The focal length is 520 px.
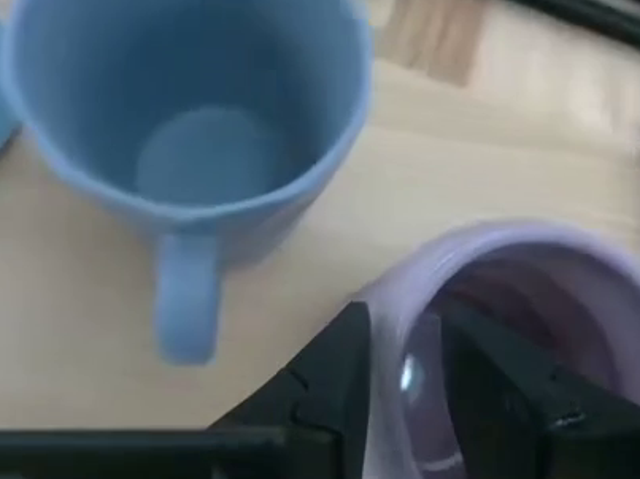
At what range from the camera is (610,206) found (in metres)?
0.236

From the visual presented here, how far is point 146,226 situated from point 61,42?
0.054m

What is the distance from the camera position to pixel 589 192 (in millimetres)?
237

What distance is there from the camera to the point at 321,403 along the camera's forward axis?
6.4 cm

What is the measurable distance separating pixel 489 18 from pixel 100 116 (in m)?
0.388

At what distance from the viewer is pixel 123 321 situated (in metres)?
0.202

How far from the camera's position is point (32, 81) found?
123 mm

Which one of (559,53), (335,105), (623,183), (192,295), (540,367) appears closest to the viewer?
(540,367)

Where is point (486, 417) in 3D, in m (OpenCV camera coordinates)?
(0.026, 0.028, 0.079)

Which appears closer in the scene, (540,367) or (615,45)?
(540,367)

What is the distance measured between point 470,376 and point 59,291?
170 mm

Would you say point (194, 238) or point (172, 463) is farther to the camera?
point (194, 238)

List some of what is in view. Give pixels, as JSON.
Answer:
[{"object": "lilac mug", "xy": [542, 338]}]

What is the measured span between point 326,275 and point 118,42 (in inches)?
4.45

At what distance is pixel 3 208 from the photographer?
8.13 inches

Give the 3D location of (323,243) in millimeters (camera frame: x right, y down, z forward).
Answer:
(2, 2, 218)

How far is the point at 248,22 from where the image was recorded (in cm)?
16.8

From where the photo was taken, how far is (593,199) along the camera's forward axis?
23.6 centimetres
